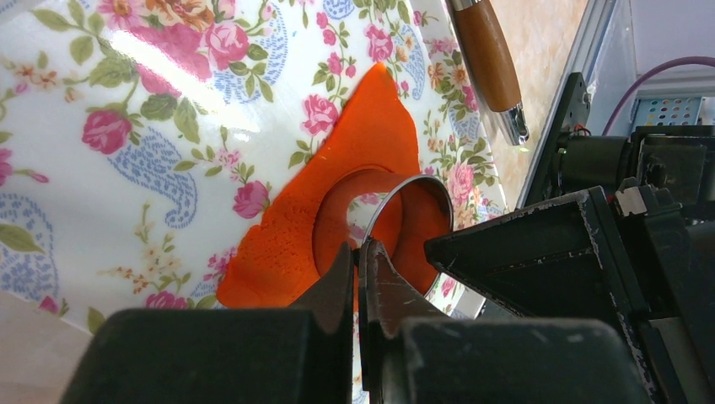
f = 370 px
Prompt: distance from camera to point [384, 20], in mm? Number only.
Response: 187

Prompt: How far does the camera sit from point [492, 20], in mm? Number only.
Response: 226

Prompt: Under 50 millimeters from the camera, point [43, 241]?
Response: Nope.

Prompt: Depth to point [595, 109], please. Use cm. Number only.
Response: 46.7

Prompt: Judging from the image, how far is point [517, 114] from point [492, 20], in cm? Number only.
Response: 7.2

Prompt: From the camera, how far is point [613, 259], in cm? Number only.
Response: 13.6

